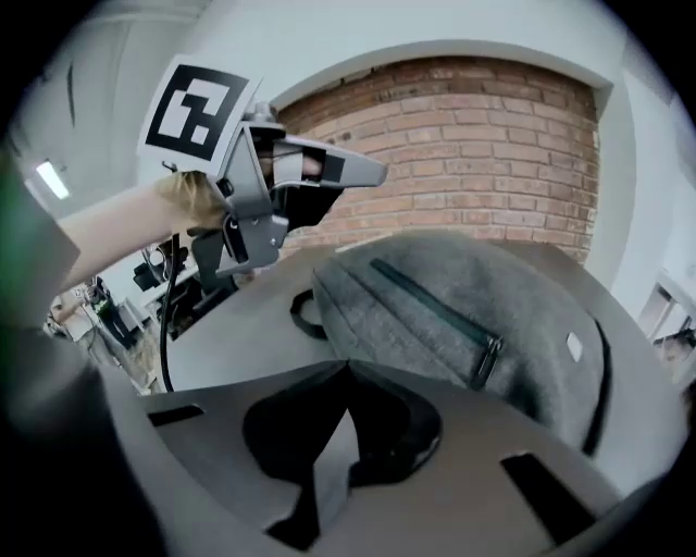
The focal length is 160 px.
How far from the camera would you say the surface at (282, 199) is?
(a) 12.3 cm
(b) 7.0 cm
a

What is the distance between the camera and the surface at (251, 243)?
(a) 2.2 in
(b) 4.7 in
b

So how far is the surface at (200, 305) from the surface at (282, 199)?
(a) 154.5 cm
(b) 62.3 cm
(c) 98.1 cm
c

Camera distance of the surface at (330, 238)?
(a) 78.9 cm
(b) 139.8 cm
a

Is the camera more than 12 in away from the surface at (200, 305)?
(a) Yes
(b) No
a

